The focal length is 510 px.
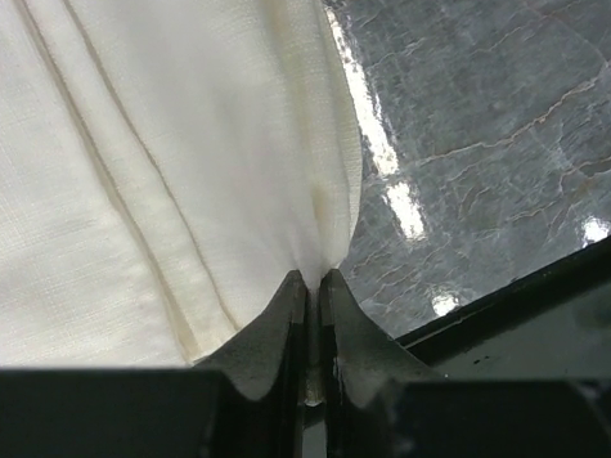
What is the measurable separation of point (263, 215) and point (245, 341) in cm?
7.9

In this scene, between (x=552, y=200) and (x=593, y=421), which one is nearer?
(x=593, y=421)

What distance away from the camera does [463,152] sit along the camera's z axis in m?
0.20

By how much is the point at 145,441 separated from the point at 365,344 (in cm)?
6.4

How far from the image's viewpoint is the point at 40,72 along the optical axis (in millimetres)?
153

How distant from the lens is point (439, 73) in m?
0.18

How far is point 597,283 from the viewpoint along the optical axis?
0.23 m

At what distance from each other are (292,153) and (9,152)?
9.0cm

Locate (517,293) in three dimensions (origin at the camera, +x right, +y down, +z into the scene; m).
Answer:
(0.096, 0.029, 0.226)

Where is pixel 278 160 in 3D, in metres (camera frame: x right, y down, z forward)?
(-0.008, -0.022, 0.160)

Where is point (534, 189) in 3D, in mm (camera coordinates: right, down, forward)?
(95, -16, 206)

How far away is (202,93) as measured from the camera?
0.16 m

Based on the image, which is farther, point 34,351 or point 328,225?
point 34,351

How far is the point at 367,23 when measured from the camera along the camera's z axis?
0.17 m

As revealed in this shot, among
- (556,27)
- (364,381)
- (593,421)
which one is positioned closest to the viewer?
(593,421)

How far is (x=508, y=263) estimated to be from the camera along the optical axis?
0.714 feet

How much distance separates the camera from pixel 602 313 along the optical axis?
23.5cm

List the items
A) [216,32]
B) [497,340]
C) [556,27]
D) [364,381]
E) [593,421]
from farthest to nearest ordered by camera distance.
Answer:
[497,340] → [556,27] → [216,32] → [364,381] → [593,421]

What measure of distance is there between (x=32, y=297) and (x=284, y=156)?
0.10 meters

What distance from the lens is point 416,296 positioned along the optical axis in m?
0.22

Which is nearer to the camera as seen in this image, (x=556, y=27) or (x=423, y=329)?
(x=556, y=27)

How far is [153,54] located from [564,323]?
0.21 m
